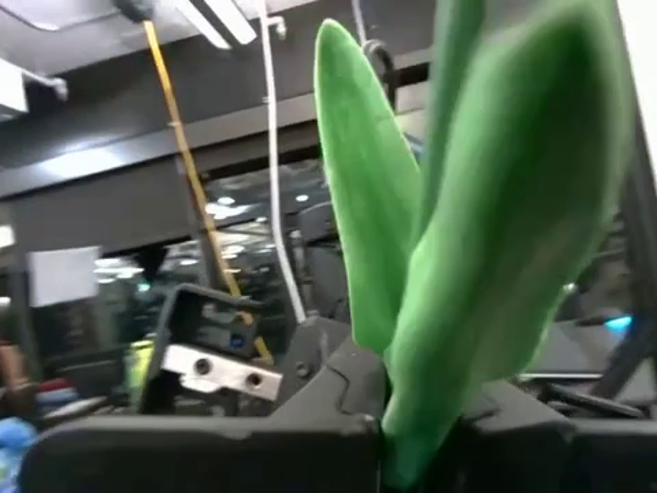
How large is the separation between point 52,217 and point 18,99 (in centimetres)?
84.1

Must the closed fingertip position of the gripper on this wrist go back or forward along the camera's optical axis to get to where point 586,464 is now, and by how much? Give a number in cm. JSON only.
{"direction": "back", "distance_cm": 7.5}

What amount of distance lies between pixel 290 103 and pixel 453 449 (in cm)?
325.0

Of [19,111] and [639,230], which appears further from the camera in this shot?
[19,111]

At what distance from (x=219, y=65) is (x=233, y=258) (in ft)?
4.610

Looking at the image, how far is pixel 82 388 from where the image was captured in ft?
6.980

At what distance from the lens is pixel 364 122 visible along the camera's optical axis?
0.315ft

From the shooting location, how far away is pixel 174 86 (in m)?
3.297

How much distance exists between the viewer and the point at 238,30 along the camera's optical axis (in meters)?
2.078

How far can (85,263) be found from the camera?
122.38 inches

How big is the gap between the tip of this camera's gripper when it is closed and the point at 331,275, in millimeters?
156

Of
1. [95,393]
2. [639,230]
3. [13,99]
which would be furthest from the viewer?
[13,99]

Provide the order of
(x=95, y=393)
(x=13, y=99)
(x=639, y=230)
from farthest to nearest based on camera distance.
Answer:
(x=13, y=99) > (x=95, y=393) > (x=639, y=230)

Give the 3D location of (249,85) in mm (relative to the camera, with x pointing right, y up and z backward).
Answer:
(-555, 1147, -3205)

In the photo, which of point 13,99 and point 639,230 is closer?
point 639,230

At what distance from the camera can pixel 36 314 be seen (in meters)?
3.477

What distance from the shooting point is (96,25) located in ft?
9.988

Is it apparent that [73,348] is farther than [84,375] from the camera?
Yes

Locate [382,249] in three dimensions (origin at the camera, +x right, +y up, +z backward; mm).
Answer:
(11, -1, -91)

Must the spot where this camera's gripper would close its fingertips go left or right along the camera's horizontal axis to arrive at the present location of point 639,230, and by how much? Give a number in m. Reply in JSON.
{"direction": "right", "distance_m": 0.333}

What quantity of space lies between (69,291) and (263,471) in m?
3.491

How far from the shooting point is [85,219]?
3408 mm

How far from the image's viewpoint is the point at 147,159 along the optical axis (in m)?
3.326

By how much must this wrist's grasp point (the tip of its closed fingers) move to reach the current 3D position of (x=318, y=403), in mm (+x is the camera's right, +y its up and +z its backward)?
(-18, -1, 48)

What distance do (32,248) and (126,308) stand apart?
852mm

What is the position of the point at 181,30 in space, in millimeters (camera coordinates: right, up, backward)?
(-1040, 1532, -3212)

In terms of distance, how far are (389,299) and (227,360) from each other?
108mm
